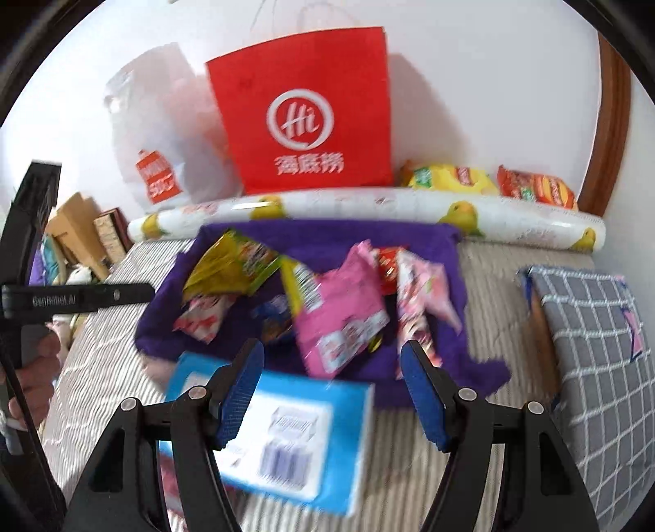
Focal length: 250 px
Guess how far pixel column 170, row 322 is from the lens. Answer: Maybe 24.9 centimeters.
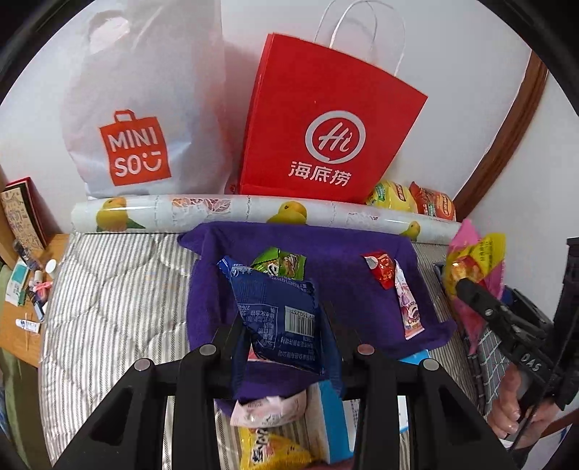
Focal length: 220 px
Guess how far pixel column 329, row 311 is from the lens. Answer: Maybe 10.0 centimeters.
